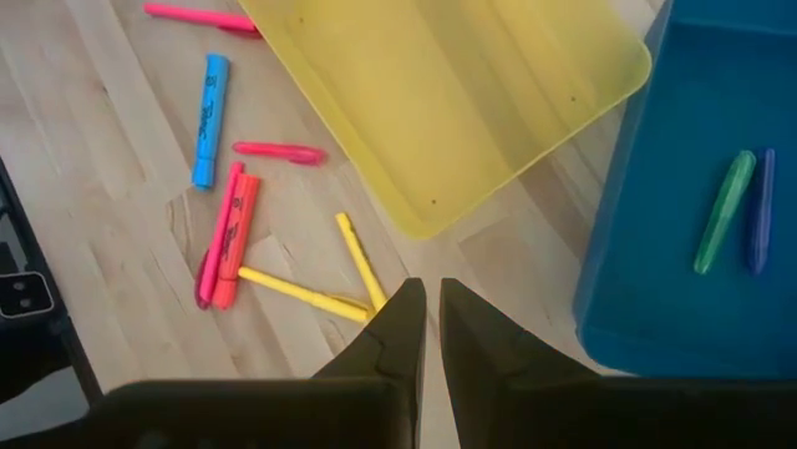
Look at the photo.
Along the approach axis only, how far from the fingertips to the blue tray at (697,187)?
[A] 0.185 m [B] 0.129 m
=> [A]
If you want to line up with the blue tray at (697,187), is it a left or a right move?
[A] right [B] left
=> [A]
